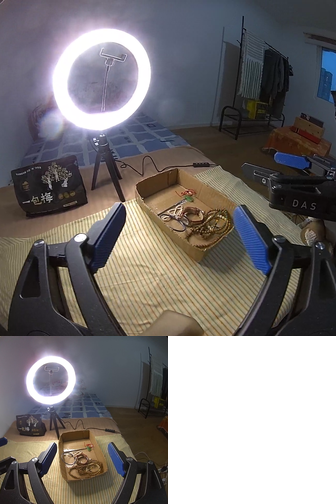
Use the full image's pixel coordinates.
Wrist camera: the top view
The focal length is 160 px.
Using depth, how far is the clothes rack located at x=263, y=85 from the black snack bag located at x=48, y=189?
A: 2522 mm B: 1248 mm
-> A: 2522 mm
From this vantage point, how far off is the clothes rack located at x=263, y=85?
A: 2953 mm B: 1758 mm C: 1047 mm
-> B: 1758 mm
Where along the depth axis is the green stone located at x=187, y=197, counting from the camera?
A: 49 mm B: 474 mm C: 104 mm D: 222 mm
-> B: 474 mm
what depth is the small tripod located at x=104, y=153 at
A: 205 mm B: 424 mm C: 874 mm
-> B: 424 mm
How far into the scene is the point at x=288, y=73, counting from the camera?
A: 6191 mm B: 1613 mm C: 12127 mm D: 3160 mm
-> B: 1613 mm
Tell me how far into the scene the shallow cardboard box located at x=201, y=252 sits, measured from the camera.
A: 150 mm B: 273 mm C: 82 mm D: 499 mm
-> B: 273 mm
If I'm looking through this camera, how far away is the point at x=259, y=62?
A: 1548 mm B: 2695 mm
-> A: 1548 mm
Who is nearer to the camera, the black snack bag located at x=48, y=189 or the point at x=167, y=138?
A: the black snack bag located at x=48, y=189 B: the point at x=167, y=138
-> A: the black snack bag located at x=48, y=189
